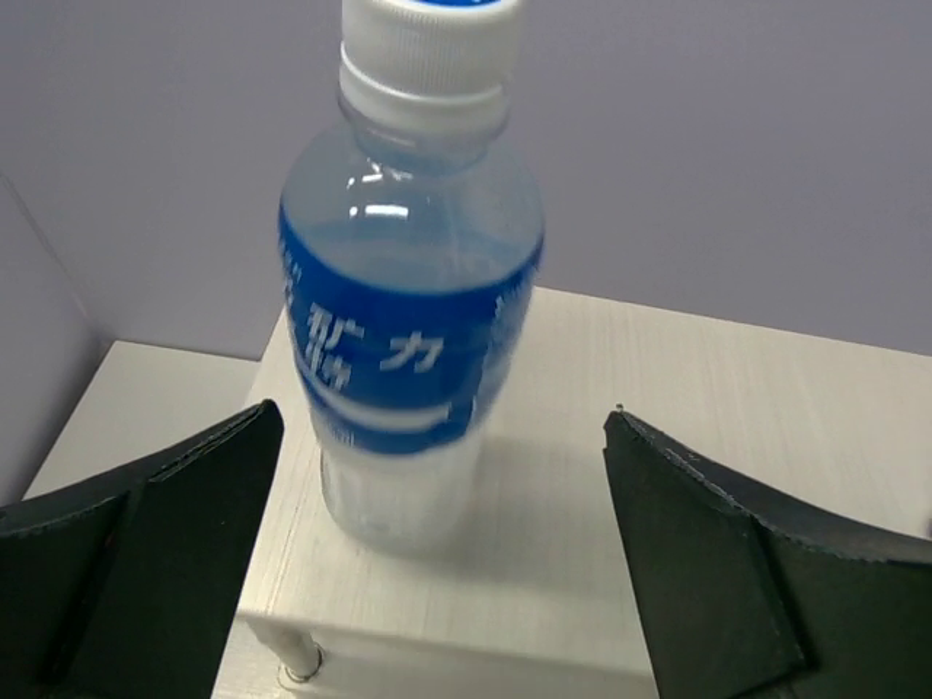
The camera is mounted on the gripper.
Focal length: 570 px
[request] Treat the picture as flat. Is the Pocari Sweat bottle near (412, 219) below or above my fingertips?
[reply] above
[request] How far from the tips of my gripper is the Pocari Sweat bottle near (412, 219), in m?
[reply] 0.058
